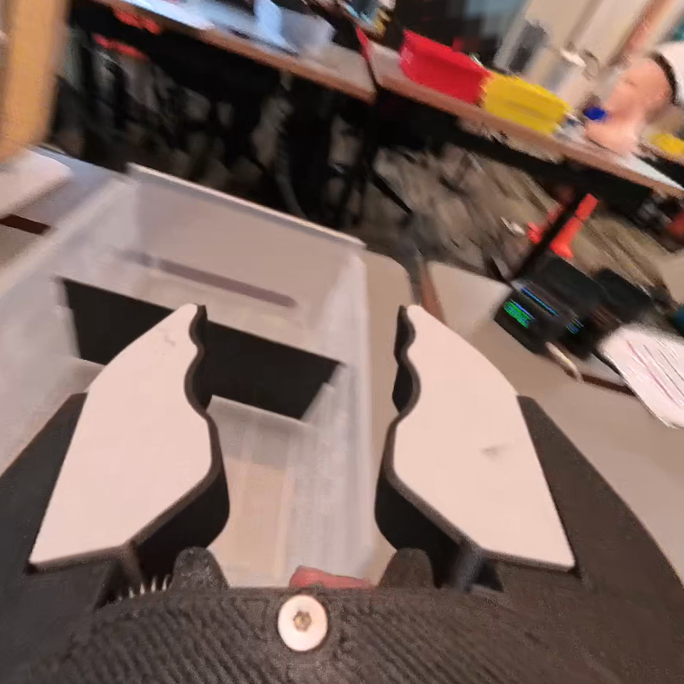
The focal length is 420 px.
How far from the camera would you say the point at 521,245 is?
2951 mm

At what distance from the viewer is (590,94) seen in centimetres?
184.7

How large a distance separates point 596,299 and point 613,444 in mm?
171

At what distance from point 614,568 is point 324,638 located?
43mm

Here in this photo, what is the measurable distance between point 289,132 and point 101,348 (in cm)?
145.4

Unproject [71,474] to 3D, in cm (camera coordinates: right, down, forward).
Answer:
(-4.7, 2.3, 6.8)

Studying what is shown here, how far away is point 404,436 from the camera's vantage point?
82mm

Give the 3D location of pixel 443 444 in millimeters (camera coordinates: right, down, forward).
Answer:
(18, 19, 81)

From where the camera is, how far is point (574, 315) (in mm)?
517

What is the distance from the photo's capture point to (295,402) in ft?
1.070

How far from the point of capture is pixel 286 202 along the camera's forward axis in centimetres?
169.1

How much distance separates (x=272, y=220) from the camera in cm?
37.0

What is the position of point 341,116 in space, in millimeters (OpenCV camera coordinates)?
(-14, -1040, 1894)

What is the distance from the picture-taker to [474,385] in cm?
9.7

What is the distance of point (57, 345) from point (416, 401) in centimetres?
28.1

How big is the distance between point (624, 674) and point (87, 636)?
0.208ft

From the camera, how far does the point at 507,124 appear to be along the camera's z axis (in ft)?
4.843
